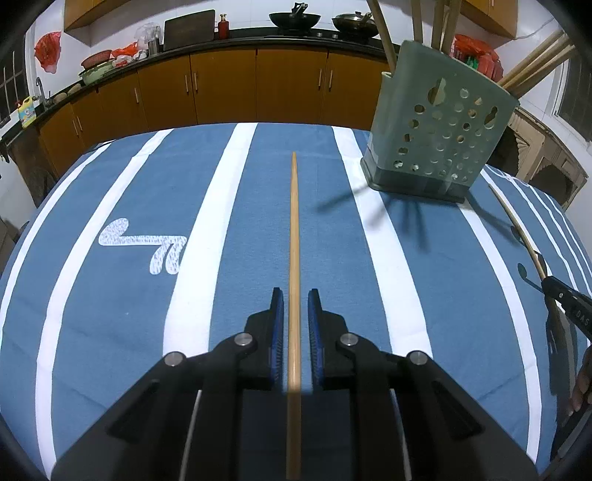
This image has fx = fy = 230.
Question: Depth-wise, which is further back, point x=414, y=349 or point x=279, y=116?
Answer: Point x=279, y=116.

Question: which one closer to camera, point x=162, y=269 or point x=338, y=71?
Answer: Point x=162, y=269.

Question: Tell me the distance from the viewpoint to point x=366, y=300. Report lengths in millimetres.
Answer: 134 millimeters.

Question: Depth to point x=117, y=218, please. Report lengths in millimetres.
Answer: 163 millimeters.

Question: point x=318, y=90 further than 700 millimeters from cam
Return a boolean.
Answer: True

